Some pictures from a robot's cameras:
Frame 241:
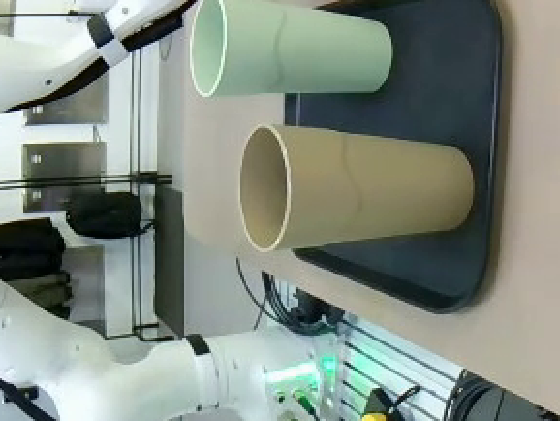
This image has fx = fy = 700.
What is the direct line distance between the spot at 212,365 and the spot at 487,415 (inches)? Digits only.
17
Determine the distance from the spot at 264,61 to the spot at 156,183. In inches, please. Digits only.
155
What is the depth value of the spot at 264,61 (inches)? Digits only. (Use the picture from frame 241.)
21
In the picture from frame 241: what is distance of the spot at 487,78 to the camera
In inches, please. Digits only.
19
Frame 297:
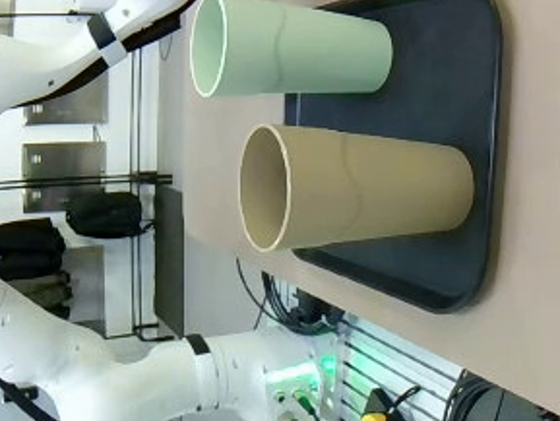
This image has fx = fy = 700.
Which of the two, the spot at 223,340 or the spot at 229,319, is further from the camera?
spot at 229,319
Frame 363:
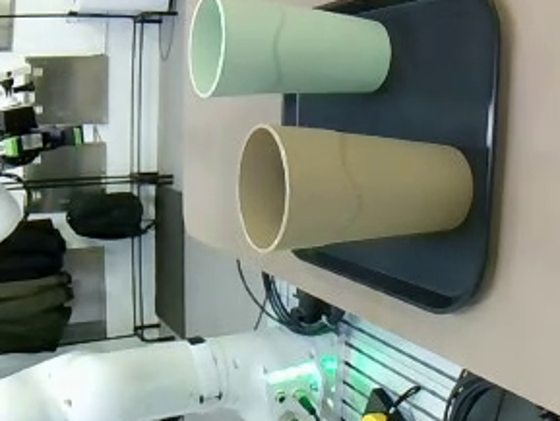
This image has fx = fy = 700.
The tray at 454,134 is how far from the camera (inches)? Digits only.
21
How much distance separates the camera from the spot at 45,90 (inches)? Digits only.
164
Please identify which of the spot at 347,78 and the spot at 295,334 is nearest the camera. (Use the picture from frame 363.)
spot at 347,78
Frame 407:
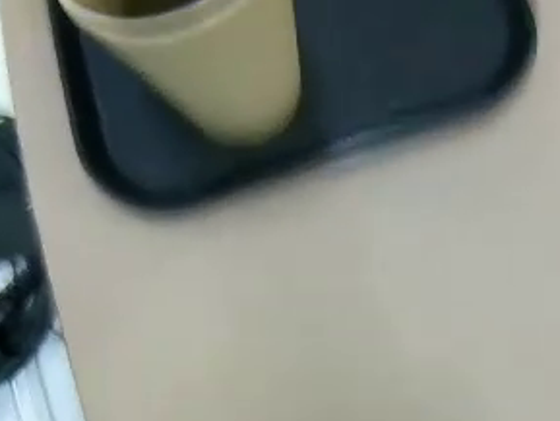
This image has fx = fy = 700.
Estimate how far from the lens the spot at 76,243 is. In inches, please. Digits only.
15
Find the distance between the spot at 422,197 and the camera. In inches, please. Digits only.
14
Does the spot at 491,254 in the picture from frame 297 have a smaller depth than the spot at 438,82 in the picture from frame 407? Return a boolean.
False
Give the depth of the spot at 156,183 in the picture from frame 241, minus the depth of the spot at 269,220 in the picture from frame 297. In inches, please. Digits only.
154
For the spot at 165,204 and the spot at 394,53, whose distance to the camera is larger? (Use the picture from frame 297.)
spot at 165,204
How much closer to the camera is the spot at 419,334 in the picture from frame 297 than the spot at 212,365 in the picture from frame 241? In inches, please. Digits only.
16
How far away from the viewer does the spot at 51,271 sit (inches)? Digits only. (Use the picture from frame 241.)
155
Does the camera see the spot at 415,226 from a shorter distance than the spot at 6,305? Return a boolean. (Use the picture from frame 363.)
True
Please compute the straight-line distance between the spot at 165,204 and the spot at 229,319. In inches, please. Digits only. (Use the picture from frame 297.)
49
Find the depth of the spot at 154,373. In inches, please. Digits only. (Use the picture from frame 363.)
37
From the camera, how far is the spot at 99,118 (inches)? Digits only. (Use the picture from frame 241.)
170
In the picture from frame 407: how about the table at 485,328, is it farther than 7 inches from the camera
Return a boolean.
True
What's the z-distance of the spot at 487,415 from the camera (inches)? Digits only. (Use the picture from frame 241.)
27
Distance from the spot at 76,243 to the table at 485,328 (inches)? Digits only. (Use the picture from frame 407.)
9
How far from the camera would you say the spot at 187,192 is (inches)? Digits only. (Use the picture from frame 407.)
15
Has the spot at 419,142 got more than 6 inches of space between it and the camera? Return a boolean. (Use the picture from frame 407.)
True
